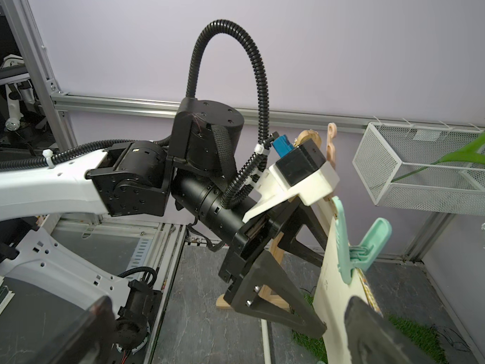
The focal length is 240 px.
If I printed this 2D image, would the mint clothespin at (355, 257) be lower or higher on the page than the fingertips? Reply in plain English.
The mint clothespin at (355, 257) is higher in the 2D image.
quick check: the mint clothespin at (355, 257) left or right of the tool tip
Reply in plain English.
Aligning the TCP with the mint clothespin at (355, 257) requires a shift to the right.
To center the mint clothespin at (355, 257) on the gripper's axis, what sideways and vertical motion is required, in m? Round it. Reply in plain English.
In the gripper's frame, pointing the fingers straight at the mint clothespin at (355, 257) calls for a shift of 0.09 m right and 0.04 m down.
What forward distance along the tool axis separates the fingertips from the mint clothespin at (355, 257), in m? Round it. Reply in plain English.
Along the tool axis, the mint clothespin at (355, 257) sits beyond the tool tip by 0.07 m.
